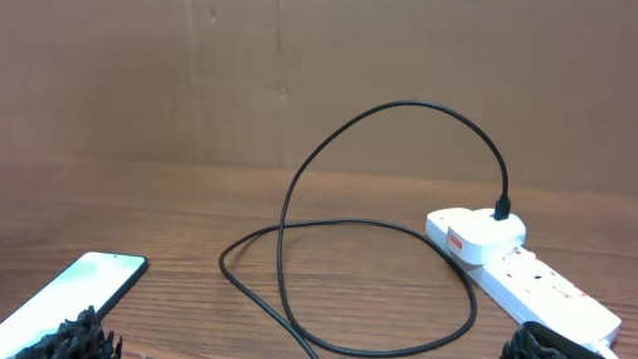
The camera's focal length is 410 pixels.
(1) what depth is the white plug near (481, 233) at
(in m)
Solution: It's roughly 0.375 meters from the lens.
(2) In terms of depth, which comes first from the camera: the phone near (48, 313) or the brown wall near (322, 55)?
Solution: Going with the phone.
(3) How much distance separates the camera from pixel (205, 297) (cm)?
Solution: Roughly 37.6 centimeters from the viewpoint.
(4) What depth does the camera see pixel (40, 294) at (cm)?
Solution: Close to 36.8 centimeters.
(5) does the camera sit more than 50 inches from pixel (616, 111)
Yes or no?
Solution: no
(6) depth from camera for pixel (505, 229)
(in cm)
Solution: 37.4 centimeters, roughly.
